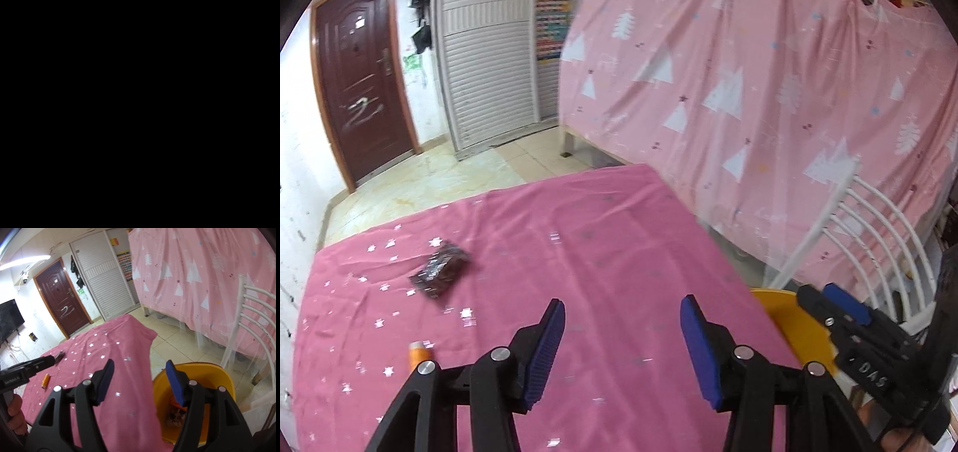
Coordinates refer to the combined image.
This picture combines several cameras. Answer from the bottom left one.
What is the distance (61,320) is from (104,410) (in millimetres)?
2914

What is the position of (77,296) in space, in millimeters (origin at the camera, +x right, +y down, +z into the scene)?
(-1510, -973, 2136)

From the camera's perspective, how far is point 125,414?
0.12 meters

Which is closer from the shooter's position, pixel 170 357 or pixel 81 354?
pixel 81 354

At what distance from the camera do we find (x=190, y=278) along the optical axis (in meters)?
0.78

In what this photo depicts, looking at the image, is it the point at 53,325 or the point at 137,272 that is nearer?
the point at 137,272

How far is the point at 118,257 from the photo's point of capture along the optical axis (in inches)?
67.15

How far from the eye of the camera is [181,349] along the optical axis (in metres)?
1.11

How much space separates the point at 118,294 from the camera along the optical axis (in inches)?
80.68

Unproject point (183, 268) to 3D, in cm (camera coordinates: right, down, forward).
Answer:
(41.3, -64.7, 78.7)

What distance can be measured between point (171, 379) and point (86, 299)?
272.4cm

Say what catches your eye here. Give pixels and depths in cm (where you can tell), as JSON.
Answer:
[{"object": "dark wrapper", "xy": [59, 357], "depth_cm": 28.8}, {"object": "yellow bin", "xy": [215, 374], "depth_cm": 23.0}, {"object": "small orange tube", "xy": [45, 380]}, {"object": "pink starred cloth", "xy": [107, 352], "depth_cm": 24.4}]

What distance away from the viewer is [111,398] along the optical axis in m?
0.15

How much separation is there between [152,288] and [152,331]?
42.02 inches

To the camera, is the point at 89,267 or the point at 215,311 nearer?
the point at 215,311

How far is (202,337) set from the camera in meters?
0.90

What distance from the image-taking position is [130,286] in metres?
2.10

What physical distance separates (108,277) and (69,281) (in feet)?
3.56
